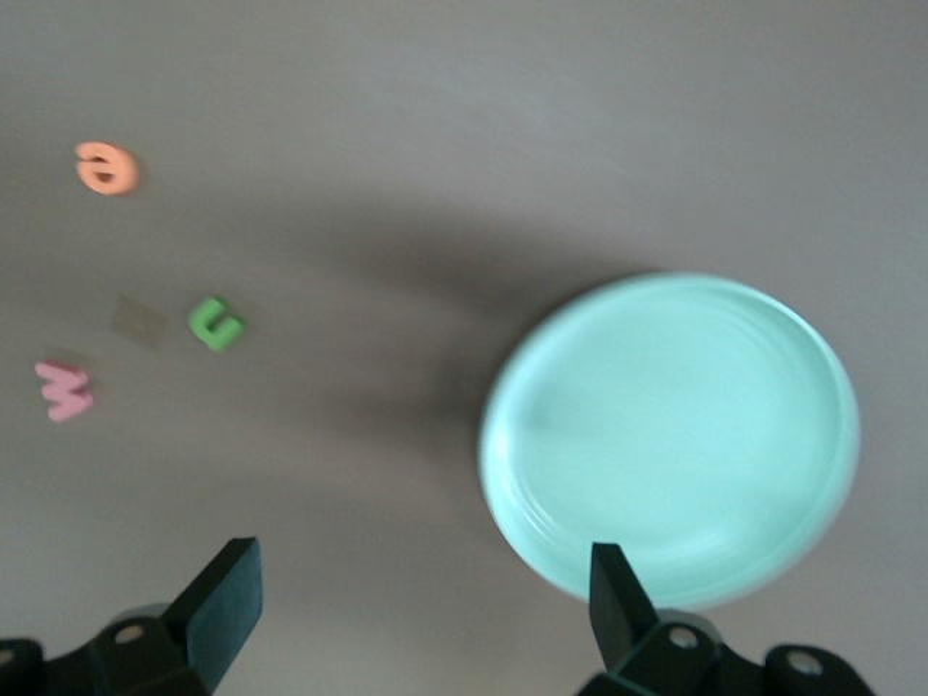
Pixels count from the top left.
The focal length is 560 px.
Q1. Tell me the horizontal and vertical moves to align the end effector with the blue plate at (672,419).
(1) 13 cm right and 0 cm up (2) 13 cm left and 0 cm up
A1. 1

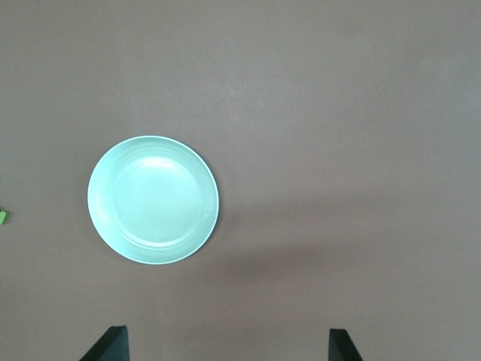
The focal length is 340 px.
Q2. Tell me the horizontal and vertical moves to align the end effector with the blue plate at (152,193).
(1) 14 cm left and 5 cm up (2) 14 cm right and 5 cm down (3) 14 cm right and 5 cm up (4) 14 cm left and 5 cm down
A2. 1

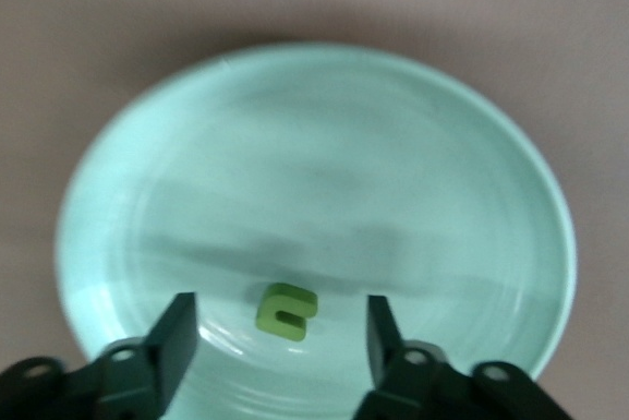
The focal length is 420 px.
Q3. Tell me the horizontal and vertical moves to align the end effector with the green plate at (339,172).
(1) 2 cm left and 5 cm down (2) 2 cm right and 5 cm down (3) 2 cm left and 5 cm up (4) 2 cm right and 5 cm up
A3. 4

